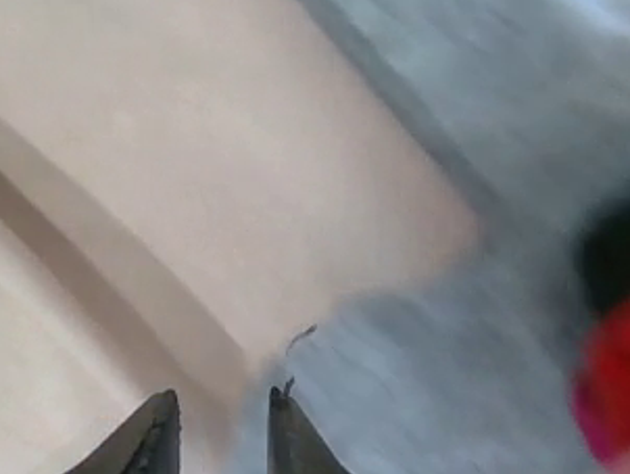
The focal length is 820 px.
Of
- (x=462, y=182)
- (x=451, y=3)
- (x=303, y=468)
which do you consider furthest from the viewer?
(x=462, y=182)

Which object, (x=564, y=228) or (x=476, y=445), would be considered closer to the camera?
(x=564, y=228)

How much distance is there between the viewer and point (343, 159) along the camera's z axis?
20.0 cm

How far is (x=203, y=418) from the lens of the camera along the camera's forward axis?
235 mm

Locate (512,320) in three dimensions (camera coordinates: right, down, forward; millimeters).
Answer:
(53, 23, 226)

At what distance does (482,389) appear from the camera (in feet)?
0.78

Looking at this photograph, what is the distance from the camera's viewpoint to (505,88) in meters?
0.20

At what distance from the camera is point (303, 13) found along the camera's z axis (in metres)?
0.18

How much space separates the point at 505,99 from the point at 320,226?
0.05 m

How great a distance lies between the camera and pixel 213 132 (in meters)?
0.19

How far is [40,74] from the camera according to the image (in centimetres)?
18.4

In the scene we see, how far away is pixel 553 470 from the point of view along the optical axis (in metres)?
0.25

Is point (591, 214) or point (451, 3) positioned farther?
point (591, 214)

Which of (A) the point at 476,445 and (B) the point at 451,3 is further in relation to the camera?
(A) the point at 476,445

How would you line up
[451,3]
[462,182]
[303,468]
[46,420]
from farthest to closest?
[46,420]
[462,182]
[451,3]
[303,468]

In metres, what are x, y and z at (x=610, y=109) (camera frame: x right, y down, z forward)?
(0.068, -0.029, 0.200)

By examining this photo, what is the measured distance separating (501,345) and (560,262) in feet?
0.09

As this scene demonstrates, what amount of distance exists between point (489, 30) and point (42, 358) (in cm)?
14.2

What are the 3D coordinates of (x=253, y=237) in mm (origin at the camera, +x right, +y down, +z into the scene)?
(-16, 0, 208)

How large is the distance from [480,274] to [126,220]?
9.3 cm

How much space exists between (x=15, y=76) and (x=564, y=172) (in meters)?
0.13

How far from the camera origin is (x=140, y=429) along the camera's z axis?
0.12m
